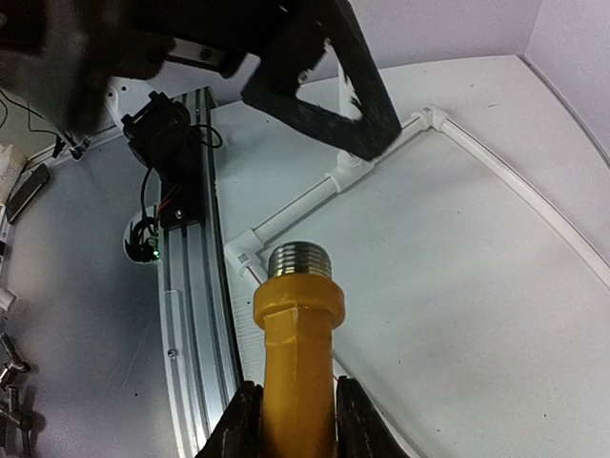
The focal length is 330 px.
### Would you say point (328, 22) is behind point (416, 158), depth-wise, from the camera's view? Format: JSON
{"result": false}

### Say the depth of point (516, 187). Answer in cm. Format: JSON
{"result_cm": 42.3}

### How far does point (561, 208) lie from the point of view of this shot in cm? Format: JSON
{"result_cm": 40.2}

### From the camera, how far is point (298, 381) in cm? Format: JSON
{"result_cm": 7.6}

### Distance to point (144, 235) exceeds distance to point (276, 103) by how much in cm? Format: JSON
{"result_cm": 33.5}

